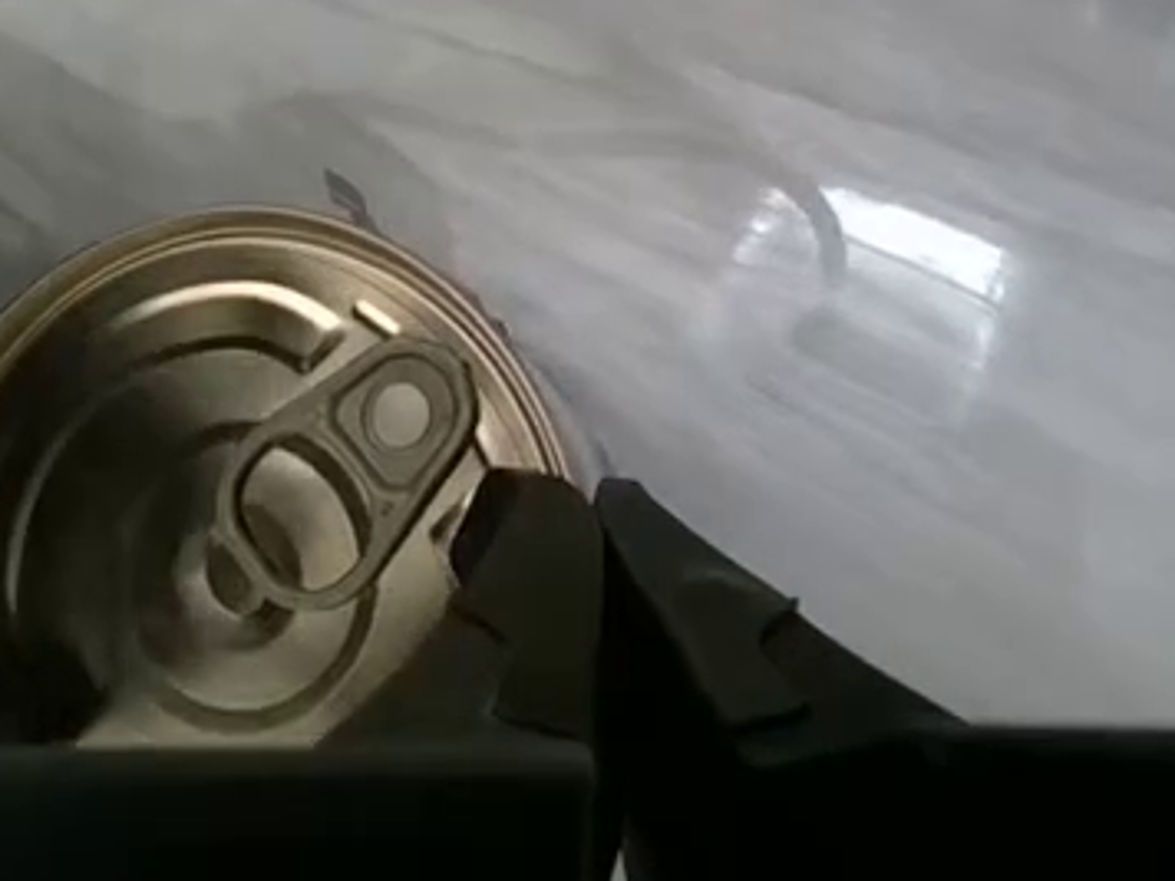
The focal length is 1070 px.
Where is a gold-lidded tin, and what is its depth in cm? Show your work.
Location: (176, 519)
Edge pixels: (23, 666), (424, 264)
Span in pixels = sqrt((424 - 23)^2 + (666 - 264)^2) = 568 px
Real span: about 7.1 cm
Depth = focal length * real span / span in pixels = 1070 * 7.1 / 568 = 13.4 cm
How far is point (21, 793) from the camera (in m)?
0.035
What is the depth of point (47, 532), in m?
0.136
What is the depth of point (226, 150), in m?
0.163
